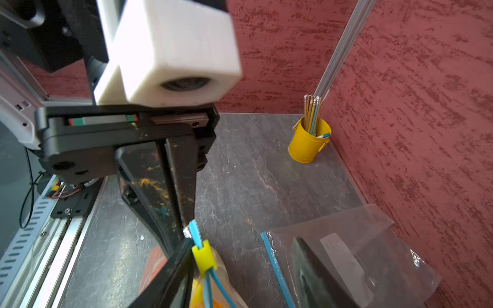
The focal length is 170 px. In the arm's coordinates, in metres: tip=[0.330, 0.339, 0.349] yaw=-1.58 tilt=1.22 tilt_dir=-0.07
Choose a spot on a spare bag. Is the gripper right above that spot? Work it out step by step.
Spare bag: pixel (347, 253)
Where the gripper would land: (217, 301)
Gap right in the image ≈ 0.303 m
Gap up in the image ≈ 0.090 m
Image right, in the arm's axes = (cos(yaw), sin(yaw)) = (cos(-1.58), sin(-1.58)) = (-0.009, -1.000)
Image up, in the arm's axes = (-sin(yaw), cos(yaw)) = (1.000, -0.009)
Move = gap right * image right + gap up * image up = 0.303 * (-0.009, -1.000) + 0.090 * (1.000, -0.009) = (0.087, -0.304) m
Goal = tip + move = (0.330, 0.339) + (0.087, -0.304) = (0.417, 0.035) m
Length of the move = sqrt(0.087^2 + (-0.304)^2) = 0.316 m
Lined up (within 0.02 m)? 0.316 >= 0.02, so no
